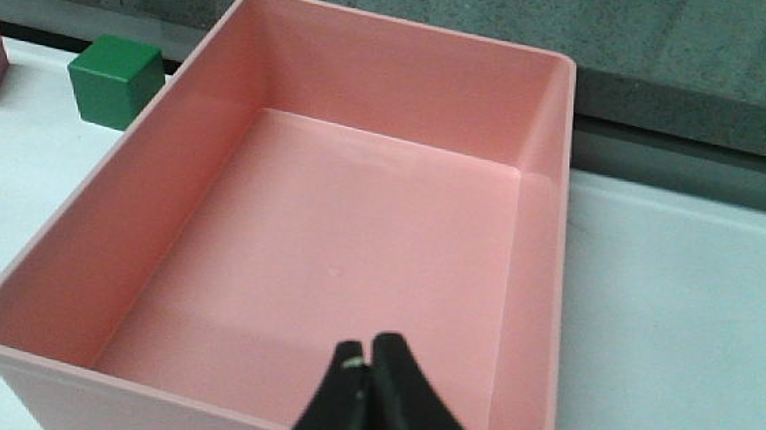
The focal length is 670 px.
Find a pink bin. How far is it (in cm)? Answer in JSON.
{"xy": [344, 174], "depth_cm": 50.8}
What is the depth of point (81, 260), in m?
0.34
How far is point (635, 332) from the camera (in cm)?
43.7
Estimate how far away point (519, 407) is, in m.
0.32
